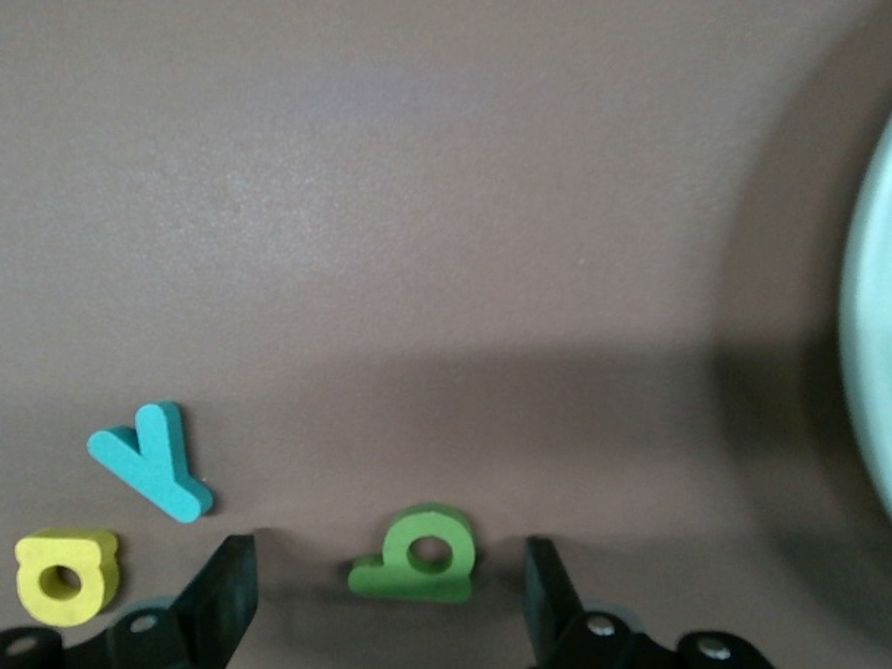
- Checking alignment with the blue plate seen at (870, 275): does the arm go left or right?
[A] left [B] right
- B
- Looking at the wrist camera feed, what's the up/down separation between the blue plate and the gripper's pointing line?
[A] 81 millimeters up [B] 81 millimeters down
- A
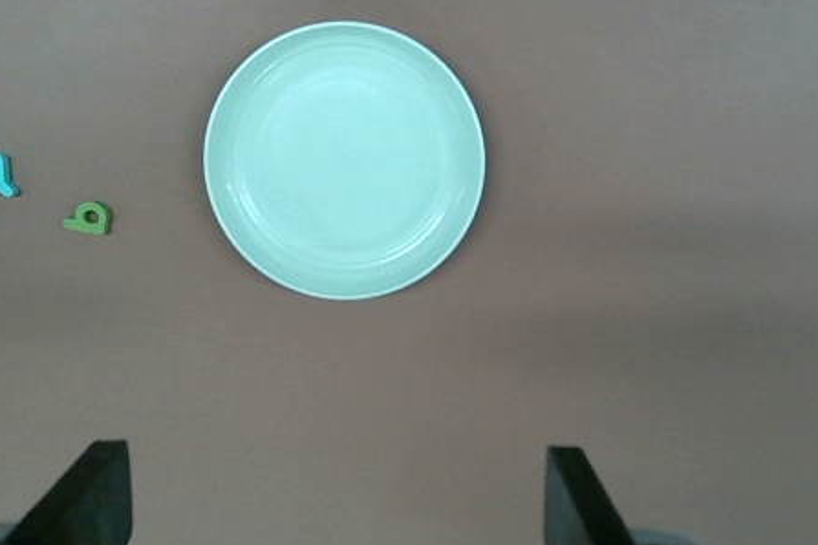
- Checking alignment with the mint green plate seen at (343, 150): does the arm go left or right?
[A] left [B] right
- A
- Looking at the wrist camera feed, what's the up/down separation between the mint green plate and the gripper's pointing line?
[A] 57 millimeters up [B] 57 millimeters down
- A
